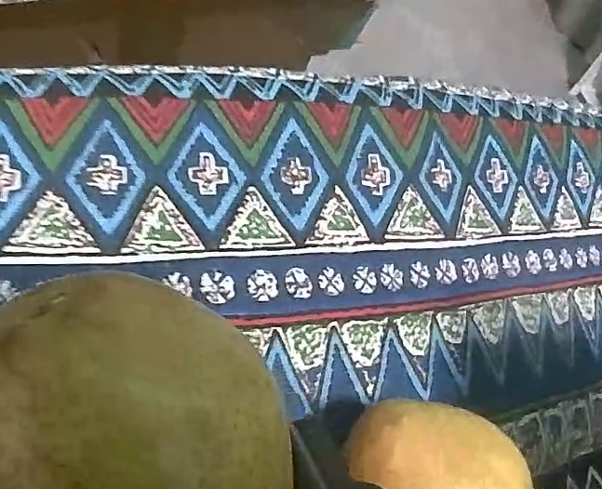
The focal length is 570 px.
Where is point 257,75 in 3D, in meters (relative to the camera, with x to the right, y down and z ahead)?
(-0.015, -0.068, 0.226)

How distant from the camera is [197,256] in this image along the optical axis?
19.5cm

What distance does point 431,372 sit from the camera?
0.720ft

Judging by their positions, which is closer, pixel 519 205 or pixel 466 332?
pixel 466 332

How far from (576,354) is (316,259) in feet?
0.489

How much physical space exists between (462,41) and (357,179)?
990 mm

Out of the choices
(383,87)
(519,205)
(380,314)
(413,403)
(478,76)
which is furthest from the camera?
(478,76)

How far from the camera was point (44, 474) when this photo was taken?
0.070 m

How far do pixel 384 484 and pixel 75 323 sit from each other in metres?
0.101

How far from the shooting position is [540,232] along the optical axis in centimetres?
27.4

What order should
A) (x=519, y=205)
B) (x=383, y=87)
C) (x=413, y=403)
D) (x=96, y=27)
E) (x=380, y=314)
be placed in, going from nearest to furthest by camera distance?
(x=413, y=403)
(x=380, y=314)
(x=383, y=87)
(x=519, y=205)
(x=96, y=27)

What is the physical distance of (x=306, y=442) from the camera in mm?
100

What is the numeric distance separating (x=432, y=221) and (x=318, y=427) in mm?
155

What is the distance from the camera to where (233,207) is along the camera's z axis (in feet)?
0.676

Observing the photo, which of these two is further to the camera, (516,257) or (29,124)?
(516,257)

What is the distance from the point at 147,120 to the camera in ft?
0.645

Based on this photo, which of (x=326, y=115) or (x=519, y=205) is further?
(x=519, y=205)

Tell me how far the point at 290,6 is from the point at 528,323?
29.2 cm

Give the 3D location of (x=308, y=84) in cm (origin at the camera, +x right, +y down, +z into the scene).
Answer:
(0.5, -6.6, 23.3)

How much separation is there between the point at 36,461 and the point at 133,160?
138 mm

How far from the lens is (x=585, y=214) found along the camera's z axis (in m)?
0.294

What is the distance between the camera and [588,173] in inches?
11.80

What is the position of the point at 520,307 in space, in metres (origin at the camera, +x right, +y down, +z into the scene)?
(0.104, 0.027, 0.252)
